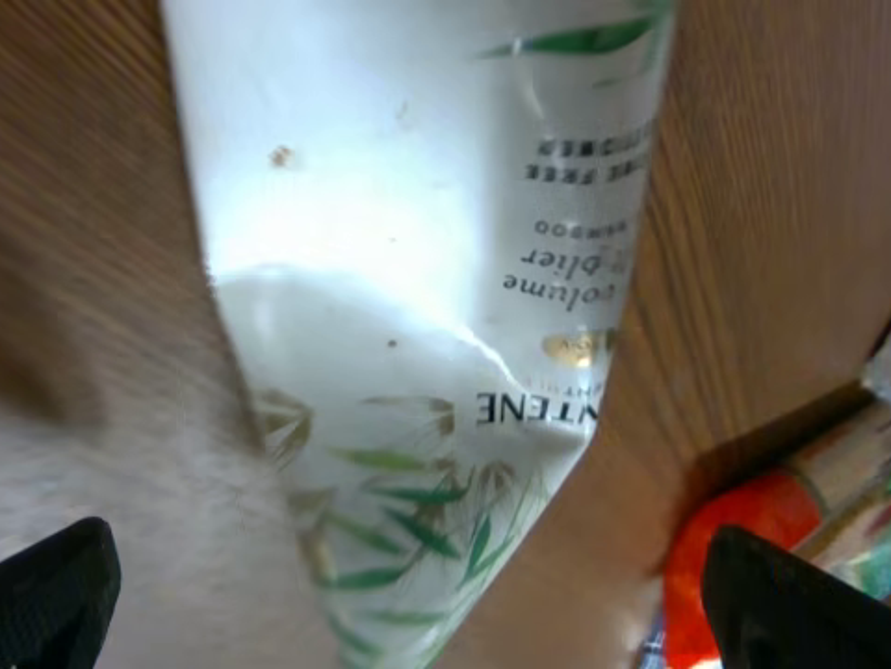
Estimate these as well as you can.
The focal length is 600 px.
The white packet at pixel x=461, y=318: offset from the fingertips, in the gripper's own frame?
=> 0.9cm to the right, 3.2cm up, 2.0cm forward
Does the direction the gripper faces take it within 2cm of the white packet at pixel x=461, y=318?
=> No
